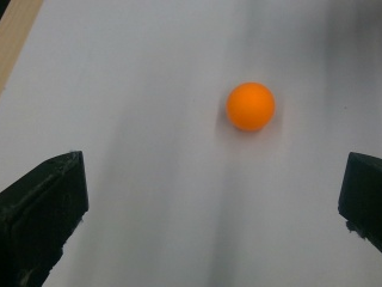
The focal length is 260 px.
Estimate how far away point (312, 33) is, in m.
0.26
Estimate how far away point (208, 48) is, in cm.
27.8
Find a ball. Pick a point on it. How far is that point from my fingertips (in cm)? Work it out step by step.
Where the fingertips would meet: pixel (211, 160), depth ≈ 11.4 cm
Ball: pixel (251, 107), depth ≈ 20.5 cm
Ahead = object depth - fingertip depth = 20.5 - 11.4 = 9.1 cm
Right of the fingertips ≈ 3.9 cm
Down from the fingertips ≈ -3.6 cm
Distance = √(ahead² + right² + down²) = √(9.1² + 3.9² + (-3.6)²) = 10.5 cm
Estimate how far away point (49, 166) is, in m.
0.07
